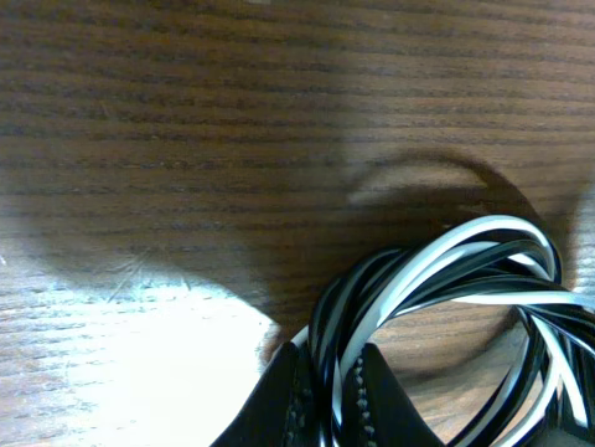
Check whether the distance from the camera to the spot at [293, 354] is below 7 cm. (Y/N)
N
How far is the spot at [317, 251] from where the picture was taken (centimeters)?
9.6 cm.
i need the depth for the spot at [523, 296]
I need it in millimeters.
Roughly 97 mm from the viewpoint.
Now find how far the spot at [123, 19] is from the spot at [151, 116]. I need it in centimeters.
Approximately 1.6 cm.
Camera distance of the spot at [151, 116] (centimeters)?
Roughly 7.5 cm from the viewpoint.
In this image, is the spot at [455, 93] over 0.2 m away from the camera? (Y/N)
N
